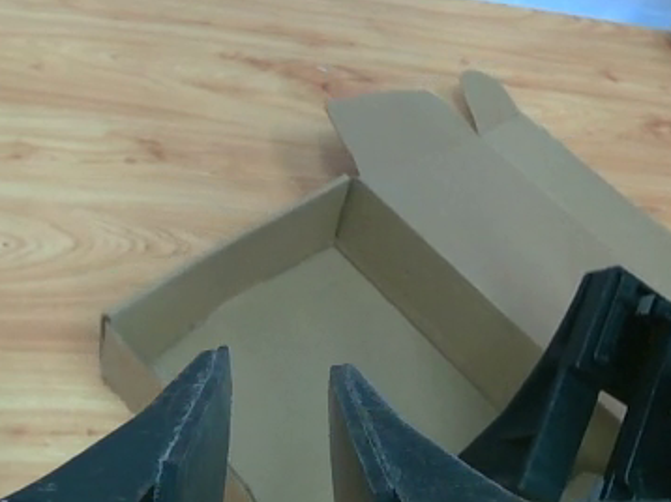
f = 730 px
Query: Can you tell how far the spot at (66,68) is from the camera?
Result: Around 53.6 centimetres.
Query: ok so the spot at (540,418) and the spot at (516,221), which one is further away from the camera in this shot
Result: The spot at (516,221).
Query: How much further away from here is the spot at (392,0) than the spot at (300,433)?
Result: Around 27.6 centimetres.
